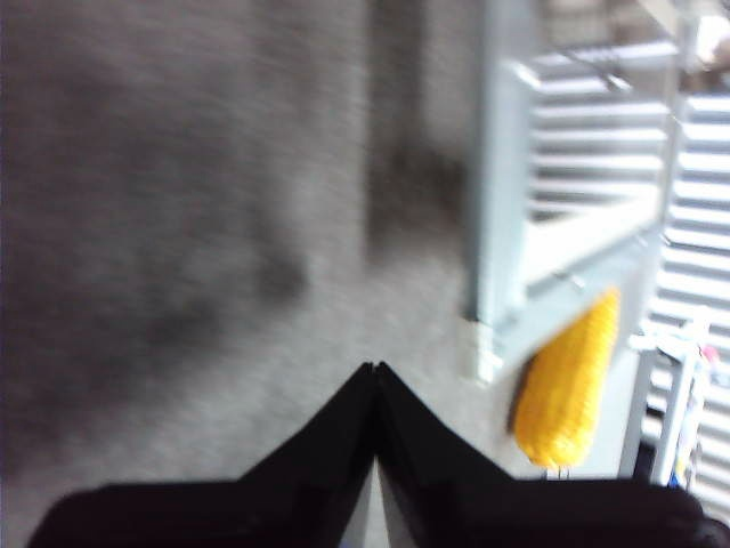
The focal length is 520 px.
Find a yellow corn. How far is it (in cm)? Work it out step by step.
Pixel: (556, 417)
Edge pixels: (530, 367), (603, 383)
Size in the image = √((603 - 530)² + (383 - 367)²) = 75 px
Actual size ≈ 4.2 cm
Depth = focal length × actual size / size in the image = 520 × 4.2 / 75 = 29.1 cm
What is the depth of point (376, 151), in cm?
16.3
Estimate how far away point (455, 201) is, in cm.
20.8
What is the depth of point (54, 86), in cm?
9.2
